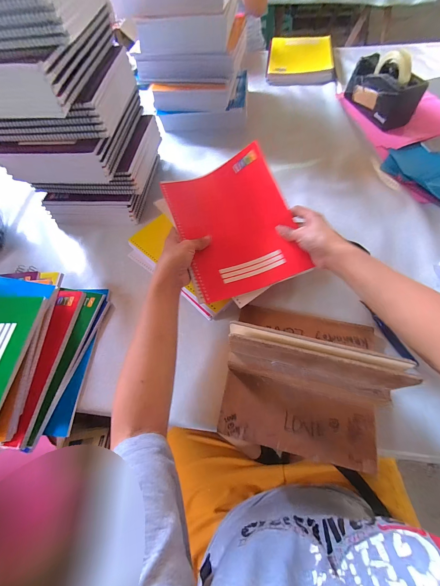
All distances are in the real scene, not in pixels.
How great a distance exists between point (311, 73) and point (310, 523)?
107.3 centimetres

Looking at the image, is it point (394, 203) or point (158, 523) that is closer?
point (158, 523)

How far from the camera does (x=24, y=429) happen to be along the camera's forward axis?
34.6 cm

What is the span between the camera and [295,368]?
1.049 ft

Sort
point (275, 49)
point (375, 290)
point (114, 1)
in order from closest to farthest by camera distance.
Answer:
point (375, 290) < point (114, 1) < point (275, 49)

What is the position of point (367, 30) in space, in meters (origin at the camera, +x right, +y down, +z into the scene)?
(1.107, -1.968, 1.792)

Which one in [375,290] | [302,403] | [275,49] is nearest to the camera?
[375,290]

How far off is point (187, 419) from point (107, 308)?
245mm

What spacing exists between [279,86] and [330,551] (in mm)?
1063

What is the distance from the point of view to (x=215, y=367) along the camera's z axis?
1.342ft

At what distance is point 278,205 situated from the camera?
1.349 feet

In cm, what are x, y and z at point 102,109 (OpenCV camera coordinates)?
(-18.8, -29.4, 38.3)

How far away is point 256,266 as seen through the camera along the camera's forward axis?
406mm

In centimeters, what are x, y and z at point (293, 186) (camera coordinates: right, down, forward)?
(17.4, -25.4, 57.1)

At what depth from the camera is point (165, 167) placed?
2.016 ft

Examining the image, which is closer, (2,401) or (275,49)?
(2,401)

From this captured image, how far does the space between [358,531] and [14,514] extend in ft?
3.213

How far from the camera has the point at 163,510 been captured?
0.201 meters

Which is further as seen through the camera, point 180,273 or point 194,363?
point 194,363

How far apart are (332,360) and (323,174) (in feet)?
1.609

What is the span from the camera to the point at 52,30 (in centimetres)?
29.8

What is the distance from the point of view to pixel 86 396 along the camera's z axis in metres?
0.387

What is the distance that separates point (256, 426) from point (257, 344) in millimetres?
133
